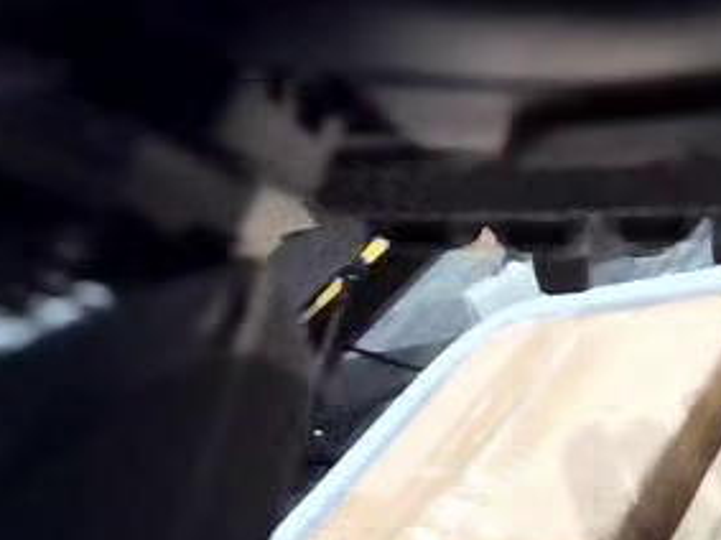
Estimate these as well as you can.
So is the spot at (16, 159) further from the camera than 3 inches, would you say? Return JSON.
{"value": false}
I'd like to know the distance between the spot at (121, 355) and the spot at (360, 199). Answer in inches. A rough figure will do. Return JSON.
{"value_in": 1}
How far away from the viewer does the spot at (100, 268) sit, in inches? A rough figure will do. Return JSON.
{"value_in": 2}
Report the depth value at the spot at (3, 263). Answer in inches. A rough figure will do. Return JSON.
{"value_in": 2}
